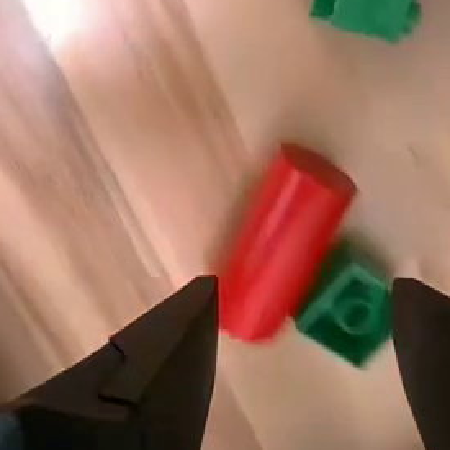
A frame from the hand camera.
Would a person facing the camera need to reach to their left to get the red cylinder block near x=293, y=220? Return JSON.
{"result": "yes"}
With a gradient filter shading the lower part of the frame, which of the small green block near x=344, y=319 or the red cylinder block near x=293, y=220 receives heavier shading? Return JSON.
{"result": "the small green block"}
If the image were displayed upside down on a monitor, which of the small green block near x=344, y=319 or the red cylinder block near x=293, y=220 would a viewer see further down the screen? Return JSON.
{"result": "the red cylinder block"}
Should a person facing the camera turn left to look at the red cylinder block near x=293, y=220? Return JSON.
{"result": "yes"}
